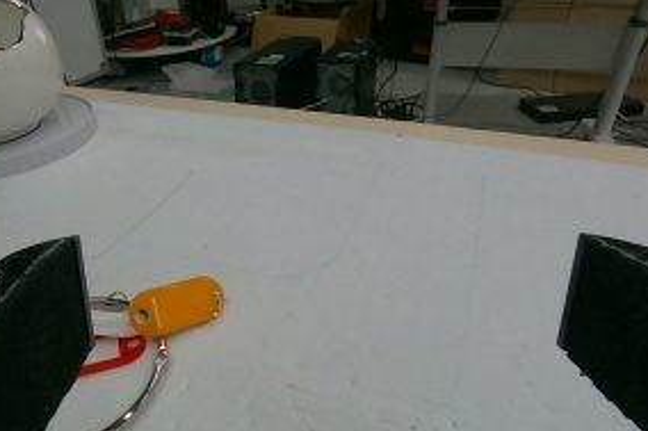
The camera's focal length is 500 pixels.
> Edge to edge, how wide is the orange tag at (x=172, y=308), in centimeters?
2 centimeters.
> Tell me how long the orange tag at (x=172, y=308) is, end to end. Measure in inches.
2 inches.
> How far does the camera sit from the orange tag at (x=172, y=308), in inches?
9 inches.
